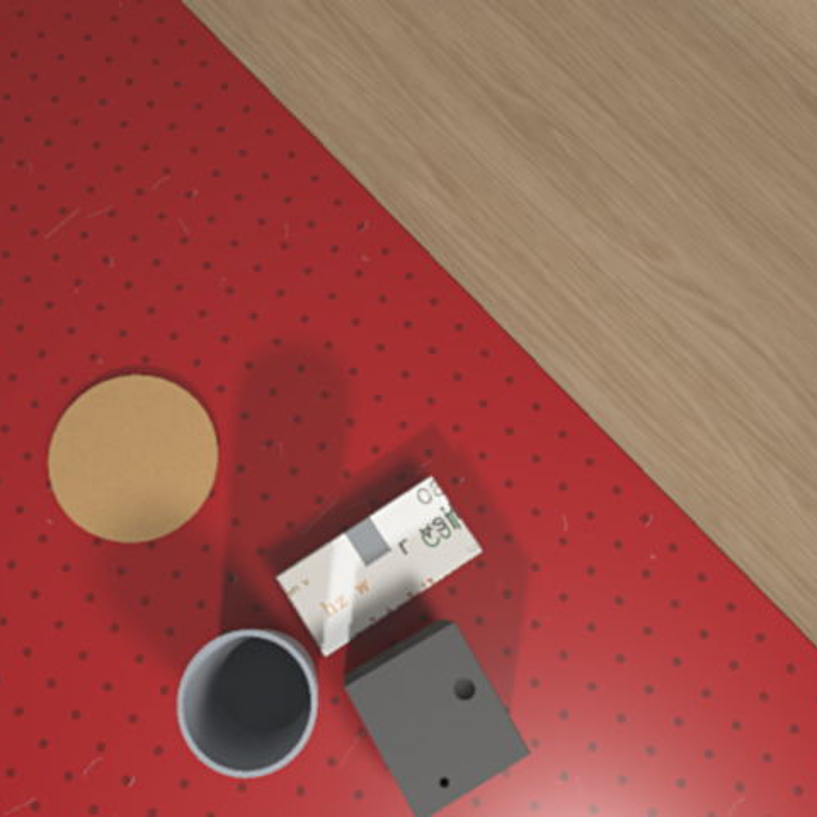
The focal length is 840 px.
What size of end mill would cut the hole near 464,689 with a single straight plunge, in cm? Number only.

1

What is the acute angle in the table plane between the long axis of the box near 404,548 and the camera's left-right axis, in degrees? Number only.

34

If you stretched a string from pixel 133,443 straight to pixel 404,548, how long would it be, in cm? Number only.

15

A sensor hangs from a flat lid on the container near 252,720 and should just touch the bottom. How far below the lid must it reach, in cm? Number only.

8

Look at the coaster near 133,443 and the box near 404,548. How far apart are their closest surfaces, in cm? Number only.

5

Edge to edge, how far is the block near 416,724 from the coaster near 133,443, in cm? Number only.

11

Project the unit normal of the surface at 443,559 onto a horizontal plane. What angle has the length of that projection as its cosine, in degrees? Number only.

90

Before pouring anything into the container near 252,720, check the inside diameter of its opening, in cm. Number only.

5

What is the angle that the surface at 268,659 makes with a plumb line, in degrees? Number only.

90

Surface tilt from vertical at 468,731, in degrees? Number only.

90

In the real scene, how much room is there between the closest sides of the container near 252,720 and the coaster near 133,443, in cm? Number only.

6

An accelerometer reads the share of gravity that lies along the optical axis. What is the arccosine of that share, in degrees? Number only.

14

